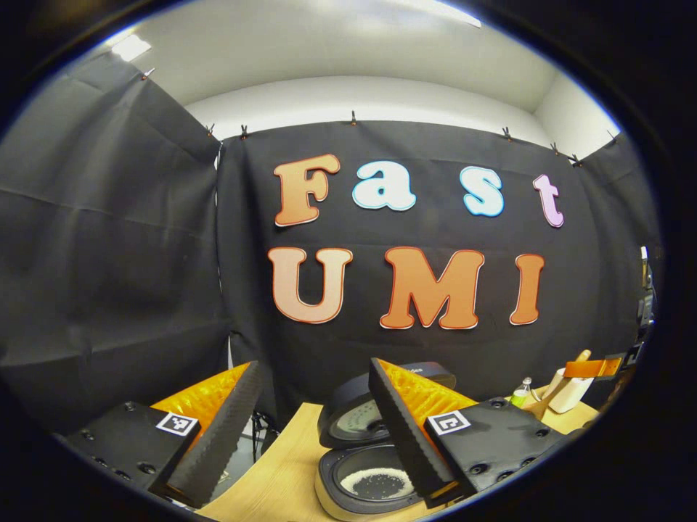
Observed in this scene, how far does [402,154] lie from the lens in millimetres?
819

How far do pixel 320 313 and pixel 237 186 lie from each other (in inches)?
28.80

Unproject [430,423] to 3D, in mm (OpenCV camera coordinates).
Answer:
(38, 74, 68)

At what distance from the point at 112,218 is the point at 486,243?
1.169 m

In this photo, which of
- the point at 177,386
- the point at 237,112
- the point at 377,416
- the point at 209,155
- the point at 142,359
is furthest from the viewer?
the point at 237,112

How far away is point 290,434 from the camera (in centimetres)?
52.0

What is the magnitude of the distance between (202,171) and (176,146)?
210 mm

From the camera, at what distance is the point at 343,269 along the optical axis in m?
0.814

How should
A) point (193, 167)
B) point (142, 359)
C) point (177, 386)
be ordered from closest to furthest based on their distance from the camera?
point (142, 359) < point (177, 386) < point (193, 167)

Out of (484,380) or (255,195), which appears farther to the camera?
(255,195)

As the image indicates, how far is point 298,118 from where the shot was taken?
3.031 ft

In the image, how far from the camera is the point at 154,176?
52.2 centimetres

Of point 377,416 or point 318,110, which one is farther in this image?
point 318,110

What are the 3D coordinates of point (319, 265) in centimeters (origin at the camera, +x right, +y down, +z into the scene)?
(-10.3, 1.9, 83.4)

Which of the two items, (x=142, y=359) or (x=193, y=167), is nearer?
(x=142, y=359)

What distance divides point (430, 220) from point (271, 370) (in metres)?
0.968

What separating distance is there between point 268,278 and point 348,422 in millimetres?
707

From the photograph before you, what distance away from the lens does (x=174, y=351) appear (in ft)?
1.747

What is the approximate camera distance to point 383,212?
812 mm

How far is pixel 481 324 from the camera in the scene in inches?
27.83

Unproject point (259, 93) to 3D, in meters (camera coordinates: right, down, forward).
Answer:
(-0.492, -1.222, 1.020)

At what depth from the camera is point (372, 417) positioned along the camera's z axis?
0.316 metres

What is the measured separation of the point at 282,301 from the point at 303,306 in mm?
86
